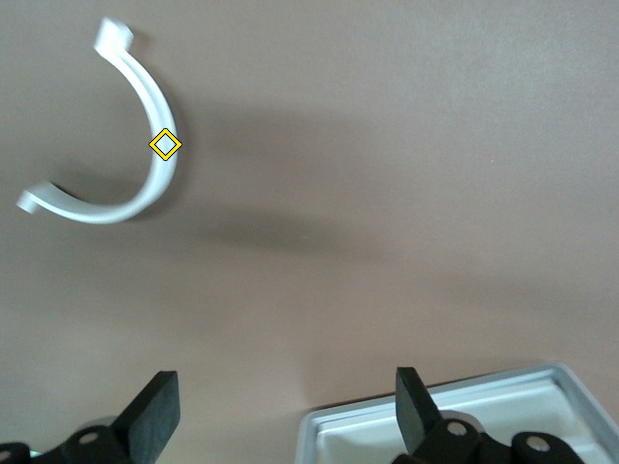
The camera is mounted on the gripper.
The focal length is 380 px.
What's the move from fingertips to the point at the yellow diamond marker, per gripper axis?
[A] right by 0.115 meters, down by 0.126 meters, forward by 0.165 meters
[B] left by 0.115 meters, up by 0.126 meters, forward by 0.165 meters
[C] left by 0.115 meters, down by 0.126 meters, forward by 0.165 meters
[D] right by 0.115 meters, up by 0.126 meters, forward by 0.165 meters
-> [B]
